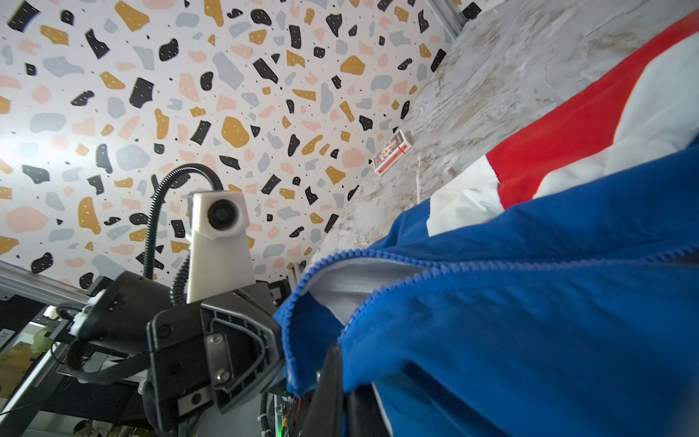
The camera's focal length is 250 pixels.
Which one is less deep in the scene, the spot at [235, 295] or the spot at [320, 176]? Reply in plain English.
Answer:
Of the spot at [235, 295] and the spot at [320, 176], nearest the camera position is the spot at [235, 295].
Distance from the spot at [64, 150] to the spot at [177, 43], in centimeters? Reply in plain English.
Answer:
A straight line from the spot at [177, 43] to the spot at [64, 150] would be 30.2cm long.
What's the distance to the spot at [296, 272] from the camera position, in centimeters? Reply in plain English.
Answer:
Looking through the camera, the spot at [296, 272] is about 64.7cm away.
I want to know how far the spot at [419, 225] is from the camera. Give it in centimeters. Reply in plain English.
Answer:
By my estimate, the spot at [419, 225] is 29.2cm from the camera.
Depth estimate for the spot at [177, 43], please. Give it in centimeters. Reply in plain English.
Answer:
The spot at [177, 43] appears at a camera distance of 50.5cm.
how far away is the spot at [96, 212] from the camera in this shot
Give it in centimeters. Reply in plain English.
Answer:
The scene depth at the spot at [96, 212] is 52.8cm.
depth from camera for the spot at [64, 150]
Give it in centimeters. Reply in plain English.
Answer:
The z-distance from the camera to the spot at [64, 150] is 49.2cm.
